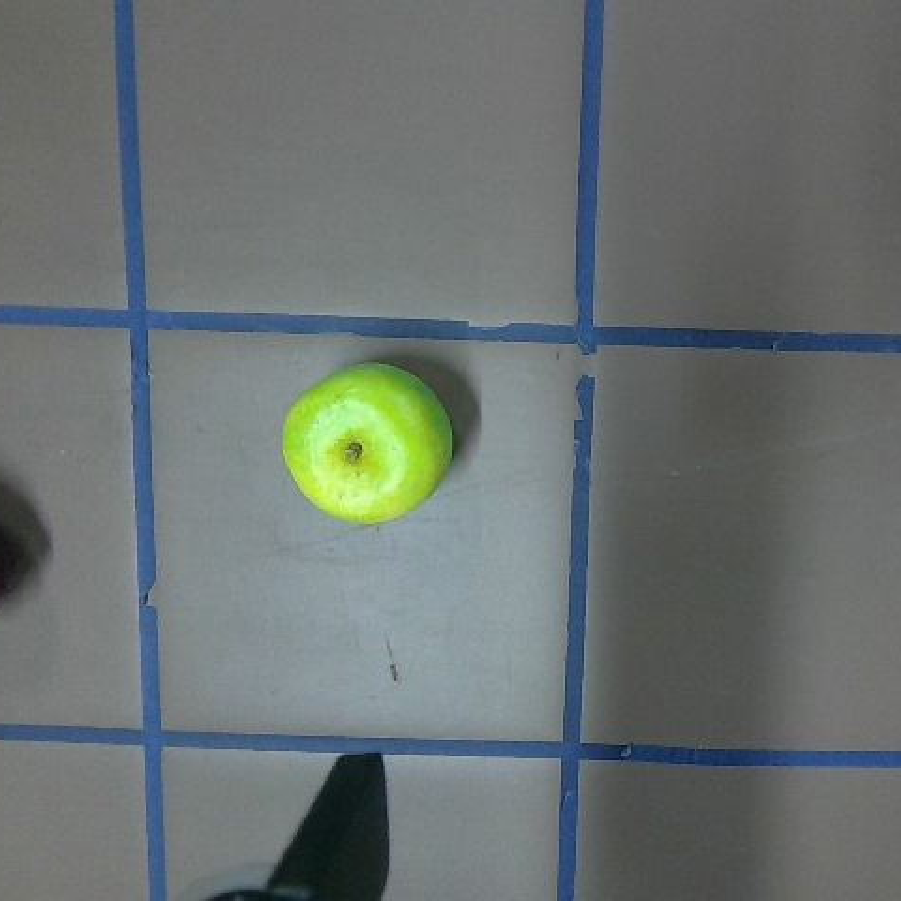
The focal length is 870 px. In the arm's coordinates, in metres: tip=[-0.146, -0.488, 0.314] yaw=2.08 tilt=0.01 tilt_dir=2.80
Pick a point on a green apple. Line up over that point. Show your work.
Green apple: pixel (368, 432)
Going straight down, the gripper lands at: (601, 497)
Error right in the image ≈ -0.111 m
Error up in the image ≈ 0.044 m
Image right, in the arm's axes = (cos(yaw), sin(yaw)) = (cos(2.08), sin(2.08)) = (-0.487, 0.873)
Image up, in the arm's axes = (-sin(yaw), cos(yaw)) = (-0.873, -0.487)
Move = error right × image right + error up × image up = -0.111 × (-0.487, 0.873) + 0.044 × (-0.873, -0.487) = (0.016, -0.118) m
New position = tip + move = (-0.146, -0.488) + (0.016, -0.118) = (-0.130, -0.606) m
Length of the move = √(0.016² + (-0.118)²) = 0.119 m
Already lined up (within 0.02 m)? 0.119 ≥ 0.02, so no
